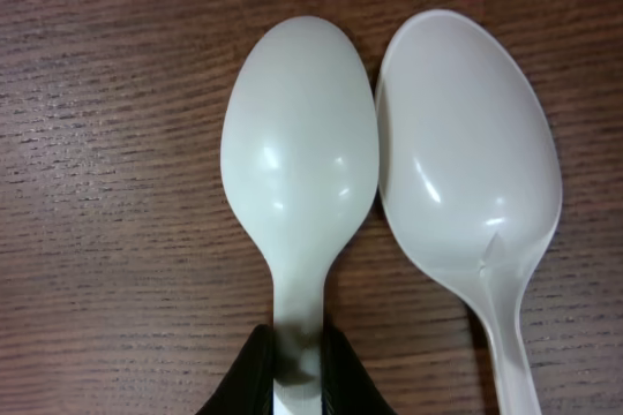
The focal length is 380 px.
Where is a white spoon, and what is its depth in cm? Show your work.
Position in the image: (471, 185)
Edges: (388, 216), (560, 209)
Apparent span = sqrt((560 - 388)^2 + (216 - 209)^2) = 172 px
Physical span ≈ 3.6 cm
Depth = focal length * physical span / apparent span = 380 * 3.6 / 172 = 8.0 cm
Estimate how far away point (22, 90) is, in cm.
8.8
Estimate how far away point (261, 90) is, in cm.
7.5
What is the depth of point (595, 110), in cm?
8.0
